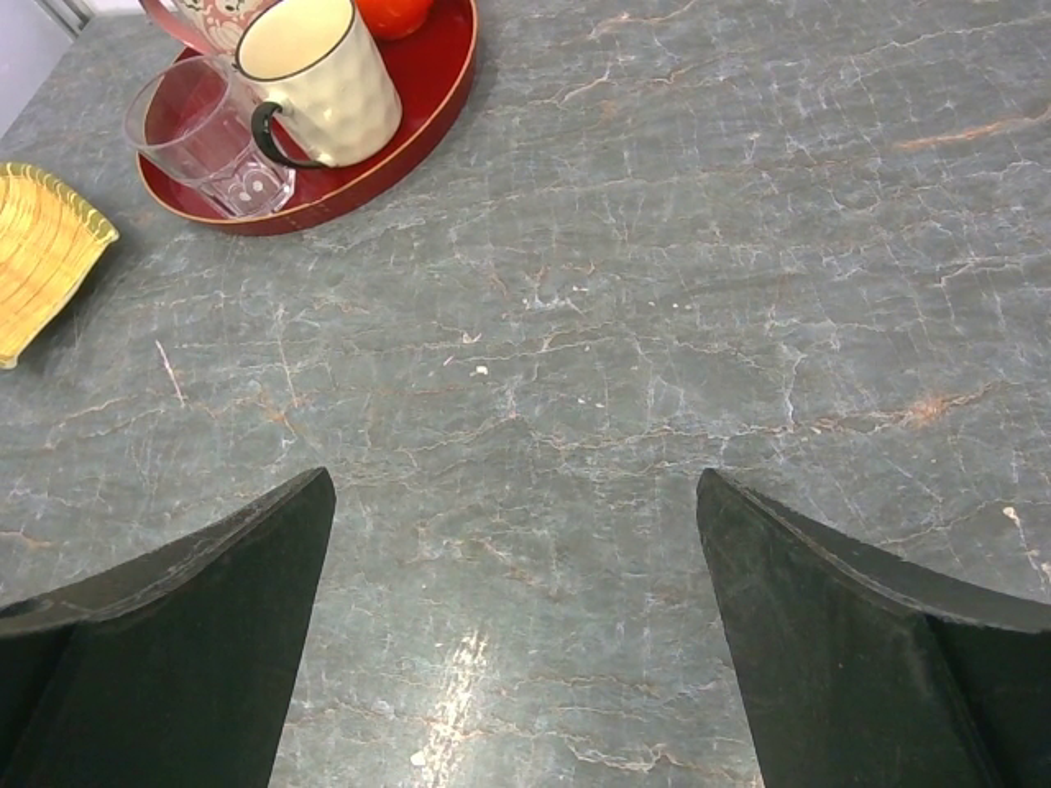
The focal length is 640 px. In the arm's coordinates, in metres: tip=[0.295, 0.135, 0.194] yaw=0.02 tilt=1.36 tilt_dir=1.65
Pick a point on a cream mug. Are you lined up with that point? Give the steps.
Cream mug: pixel (307, 56)
Where the gripper would land if it went straight down: (617, 612)
Error right in the picture ≈ -0.170 m
Error up in the picture ≈ 0.353 m
Picture right, in the arm's axes = (cos(yaw), sin(yaw)) = (cos(0.02), sin(0.02)) = (1.000, 0.020)
Picture up, in the arm's axes = (-sin(yaw), cos(yaw)) = (-0.020, 1.000)
Move = error right * picture right + error up * picture up = -0.170 * (1.000, 0.020) + 0.353 * (-0.020, 1.000) = (-0.177, 0.350) m
Target = tip + move = (0.295, 0.135) + (-0.177, 0.350) = (0.118, 0.485) m
Distance to move = sqrt((-0.177)^2 + 0.350^2) = 0.392 m
Lined up (within 0.02 m)? 0.392 >= 0.02, so no
